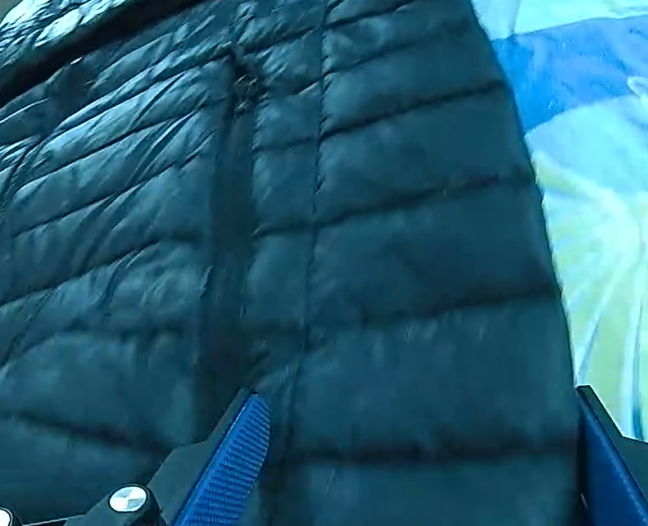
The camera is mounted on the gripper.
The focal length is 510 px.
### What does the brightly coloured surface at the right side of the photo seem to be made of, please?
Printed fabric

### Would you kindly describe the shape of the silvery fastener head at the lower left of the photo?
The silvery fastener head is round.

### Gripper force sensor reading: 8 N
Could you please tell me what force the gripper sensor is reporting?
The gripper force sensor is reporting 8 N.

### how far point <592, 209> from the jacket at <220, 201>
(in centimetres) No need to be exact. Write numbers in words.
Eleven centimetres.

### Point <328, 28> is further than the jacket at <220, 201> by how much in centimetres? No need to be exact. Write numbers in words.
Three centimetres.

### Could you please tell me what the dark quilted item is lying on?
It is lying on a colourful patterned cloth that looks like a bedspread.

